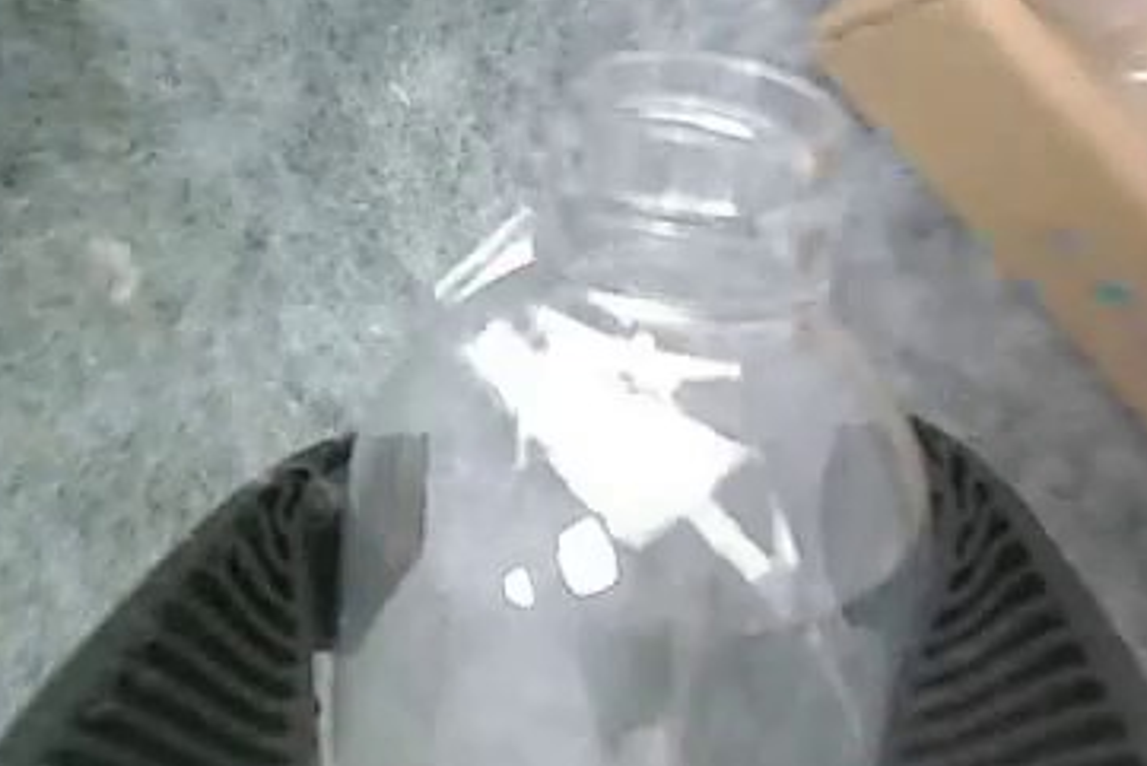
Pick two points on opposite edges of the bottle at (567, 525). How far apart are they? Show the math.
True size ~ 4.6 cm
Edges: (351, 508), (918, 555)
Apparent size = sqrt((918 - 351)**2 + (555 - 508)**2) = 569 px
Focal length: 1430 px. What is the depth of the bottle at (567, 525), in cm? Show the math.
Distance = focal length * true size / apparent size = 1430 * 4.6 / 569 = 11.6 cm
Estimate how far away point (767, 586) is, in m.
0.109
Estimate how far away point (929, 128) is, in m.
0.186
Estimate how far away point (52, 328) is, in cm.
17.8
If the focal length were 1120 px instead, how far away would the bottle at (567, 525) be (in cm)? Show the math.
Distance = focal length * true size / apparent size = 1120 * 4.6 / 569 = 9.1 cm
